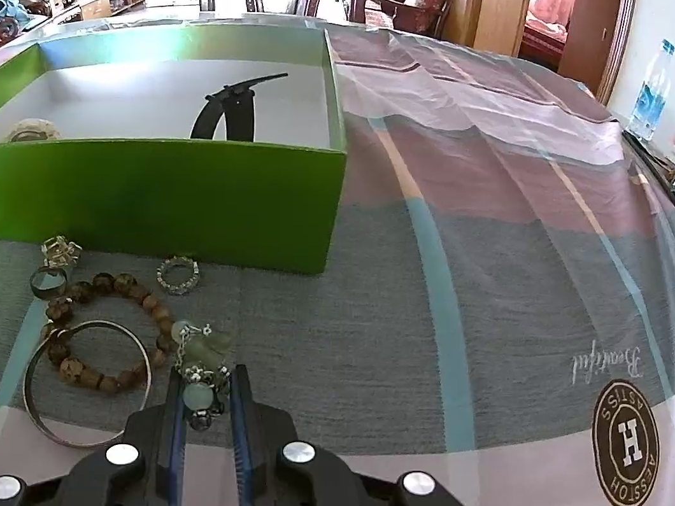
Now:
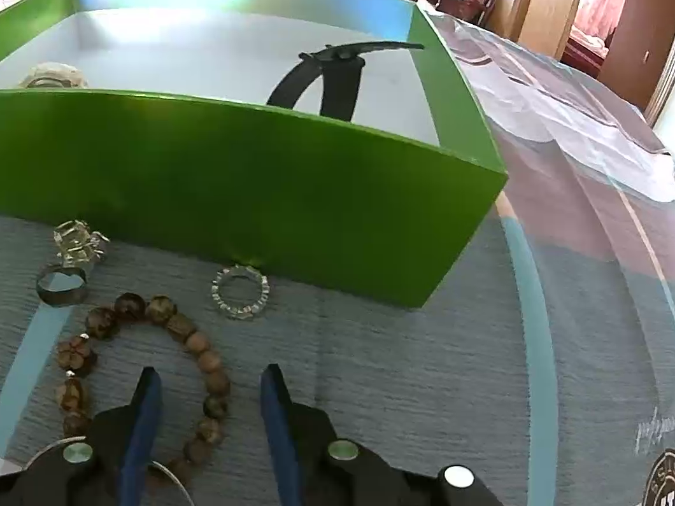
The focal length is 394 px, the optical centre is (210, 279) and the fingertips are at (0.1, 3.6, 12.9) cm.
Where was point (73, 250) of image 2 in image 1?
[56, 257]
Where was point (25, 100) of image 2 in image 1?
[14, 152]
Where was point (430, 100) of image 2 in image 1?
[328, 112]
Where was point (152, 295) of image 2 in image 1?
[118, 273]
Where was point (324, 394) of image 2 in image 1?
[243, 342]
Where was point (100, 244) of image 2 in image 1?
[75, 251]
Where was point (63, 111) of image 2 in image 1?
[44, 160]
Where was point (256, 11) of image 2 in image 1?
[193, 58]
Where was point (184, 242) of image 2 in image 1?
[137, 244]
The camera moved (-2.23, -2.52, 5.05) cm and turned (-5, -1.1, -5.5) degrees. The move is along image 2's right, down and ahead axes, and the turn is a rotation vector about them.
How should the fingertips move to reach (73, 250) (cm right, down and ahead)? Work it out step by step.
In image 1: (56, 257)
Lens distortion: small
Without the rotation = (56, 257) rotated by (5, 1.1, 5.5) degrees = (68, 208)
Disparity in y = 208 - 250 = -42 px
Pixels from centre = 208 - 279 = -71 px
Depth = (focal length × move down - pixels from centre × move ahead) / disparity = (394 × (-2.52) - (-71) × 5.05) / (-42) = (-992.88 - (-358.55)) / (-42) = -634.33 / (-42) = 15.1 cm
Right of the camera ≈ -5.5 cm
Down from the camera ≈ -1.2 cm
Offset = (right, down, depth) - fingertips = (-5.5, -1.2, 15.1) - (0.1, 3.6, 12.9) = (-5.6, -4.8, 2.2) cm
Would closing now pinch that exact spot? no
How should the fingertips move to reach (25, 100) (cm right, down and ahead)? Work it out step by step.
In image 1: (14, 152)
Lens distortion: too large to triangulate
Depth ≈ 11.1 cm
Right of the camera ≈ -6.2 cm
Down from the camera ≈ -6.0 cm
Offset = (right, down, depth) - fingertips = (-6.2, -6.0, 11.1) - (0.1, 3.6, 12.9) = (-6.3, -9.6, -1.8) cm
Would closing now pinch that exact spot? no
